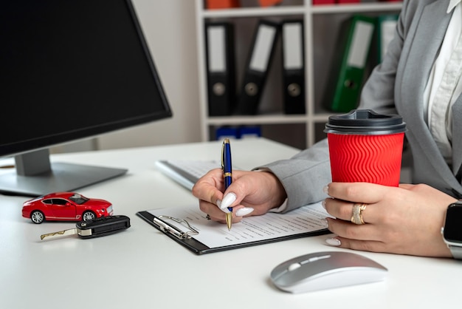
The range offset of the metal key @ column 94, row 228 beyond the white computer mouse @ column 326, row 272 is 20.9cm.
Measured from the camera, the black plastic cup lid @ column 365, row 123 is 101.7cm away.
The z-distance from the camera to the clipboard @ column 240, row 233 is 112.7cm.
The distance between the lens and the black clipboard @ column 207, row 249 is 107.1cm.
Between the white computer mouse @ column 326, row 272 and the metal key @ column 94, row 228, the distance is 34.0cm.
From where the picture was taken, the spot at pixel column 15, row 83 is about 136.1cm away.
